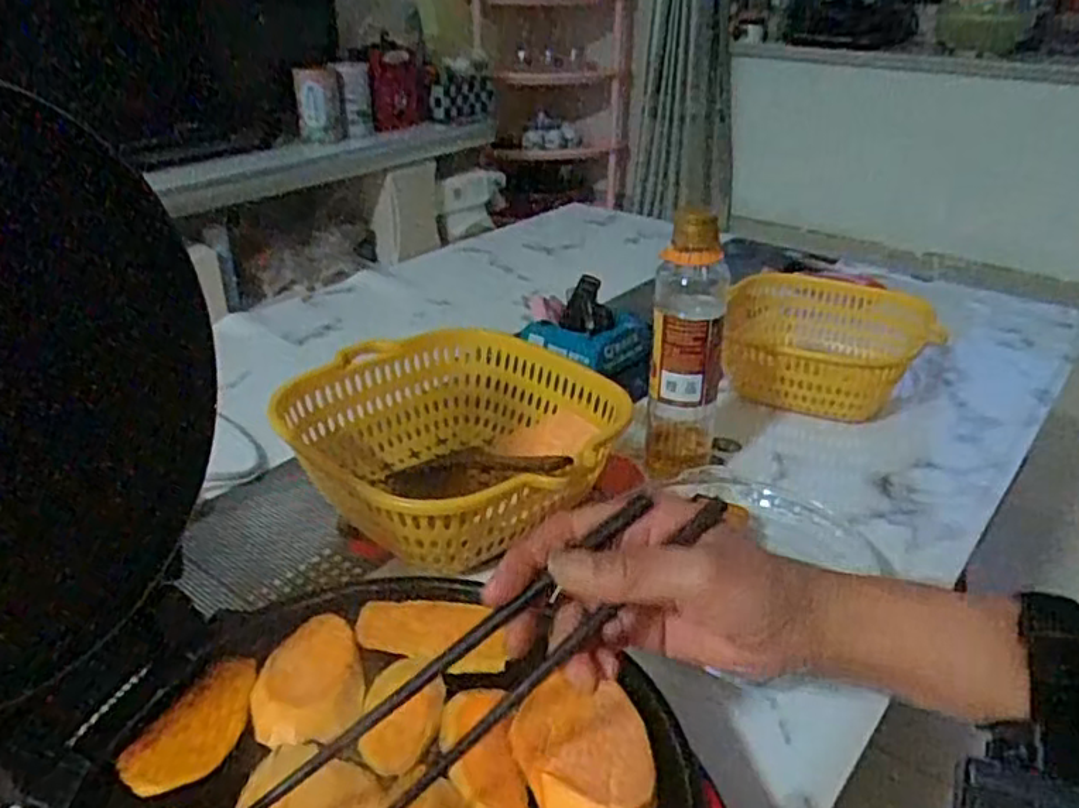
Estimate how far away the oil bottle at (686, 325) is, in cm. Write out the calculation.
Edge pixels: (696, 205), (674, 476)
Physical size ≈ 21.5 cm
Size in pixels = √((696 - 674)² + (476 - 205)²) = 272 px
Focal length ≈ 840 px
Depth = focal length · physical size / size in pixels = 840 · 21.5 / 272 = 66.4 cm
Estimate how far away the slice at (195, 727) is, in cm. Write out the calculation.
Edge pixels: (125, 785), (257, 663)
Physical size ≈ 8.8 cm
Size in pixels = √((257 - 125)² + (785 - 663)²) = 180 px
Depth = focal length · physical size / size in pixels = 840 · 8.8 / 180 = 41.1 cm
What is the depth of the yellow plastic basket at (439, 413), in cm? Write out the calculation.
Edge pixels: (267, 417), (632, 417)
Physical size ≈ 28.1 cm
Size in pixels = 632 - 267 = 365 px
Depth = focal length · physical size / size in pixels = 840 · 28.1 / 365 = 64.7 cm
